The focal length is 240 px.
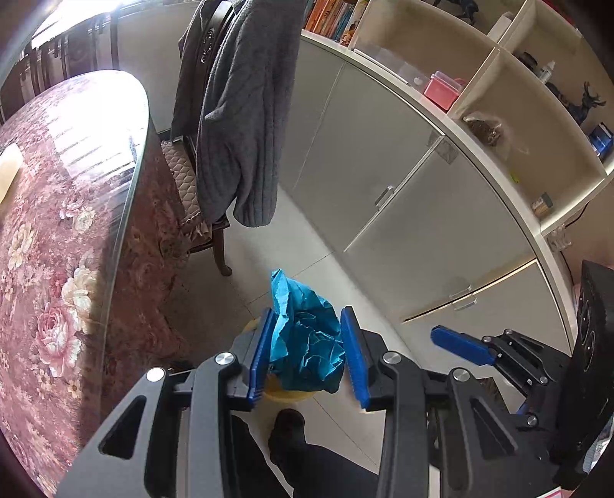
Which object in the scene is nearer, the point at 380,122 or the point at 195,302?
the point at 380,122

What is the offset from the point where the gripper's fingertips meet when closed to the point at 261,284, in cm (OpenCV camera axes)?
(-19.7, 8.6, 85.0)

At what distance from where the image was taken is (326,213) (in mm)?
1039

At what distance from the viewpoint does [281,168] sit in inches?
45.14

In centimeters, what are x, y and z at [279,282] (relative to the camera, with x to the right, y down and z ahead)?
(-1.4, 1.3, 11.3)

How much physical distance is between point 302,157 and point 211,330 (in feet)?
2.681

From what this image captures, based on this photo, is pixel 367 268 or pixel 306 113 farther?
pixel 367 268

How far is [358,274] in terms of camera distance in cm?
106.8

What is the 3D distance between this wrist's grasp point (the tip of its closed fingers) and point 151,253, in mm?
222

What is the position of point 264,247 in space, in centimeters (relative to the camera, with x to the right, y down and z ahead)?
(-20.0, -3.8, 106.2)

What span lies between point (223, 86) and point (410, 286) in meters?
0.851

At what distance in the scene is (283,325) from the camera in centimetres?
9.8

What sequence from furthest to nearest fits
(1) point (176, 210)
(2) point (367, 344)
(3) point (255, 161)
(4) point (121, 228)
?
1. (1) point (176, 210)
2. (3) point (255, 161)
3. (4) point (121, 228)
4. (2) point (367, 344)

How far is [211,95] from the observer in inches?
10.75

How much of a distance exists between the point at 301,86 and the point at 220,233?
0.644 m

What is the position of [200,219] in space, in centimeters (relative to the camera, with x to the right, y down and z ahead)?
(-27.2, -9.1, 54.5)

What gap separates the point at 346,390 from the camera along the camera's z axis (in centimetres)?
86.5

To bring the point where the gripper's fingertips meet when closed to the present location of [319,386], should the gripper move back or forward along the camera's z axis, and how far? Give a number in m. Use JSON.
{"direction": "back", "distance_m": 0.028}

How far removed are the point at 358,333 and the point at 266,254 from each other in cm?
97.8

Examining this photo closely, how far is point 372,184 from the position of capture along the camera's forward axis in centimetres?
75.3

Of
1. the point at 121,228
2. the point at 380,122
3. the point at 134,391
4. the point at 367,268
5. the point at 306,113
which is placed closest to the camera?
the point at 134,391

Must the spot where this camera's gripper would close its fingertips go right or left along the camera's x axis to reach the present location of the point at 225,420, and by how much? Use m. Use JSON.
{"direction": "left", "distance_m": 0.023}

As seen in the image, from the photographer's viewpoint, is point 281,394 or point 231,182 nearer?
point 231,182

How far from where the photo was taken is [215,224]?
0.575 metres

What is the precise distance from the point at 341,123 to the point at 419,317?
79.6cm

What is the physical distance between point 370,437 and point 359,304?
63.9cm

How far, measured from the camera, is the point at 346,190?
86.6 centimetres
